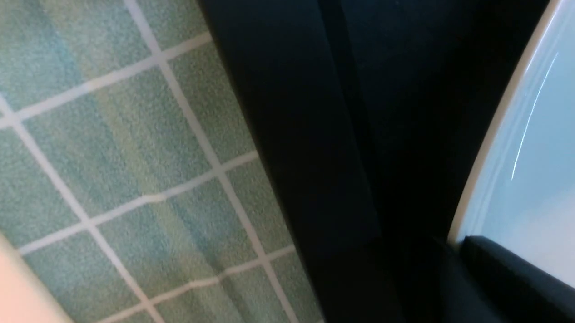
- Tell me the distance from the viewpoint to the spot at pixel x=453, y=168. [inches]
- 5.7 inches
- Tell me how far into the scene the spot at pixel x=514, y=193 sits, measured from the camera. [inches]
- 5.3 inches
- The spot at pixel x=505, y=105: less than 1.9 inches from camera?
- no
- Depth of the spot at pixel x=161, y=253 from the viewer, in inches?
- 5.6 inches
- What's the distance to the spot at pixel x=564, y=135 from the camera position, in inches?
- 5.0 inches
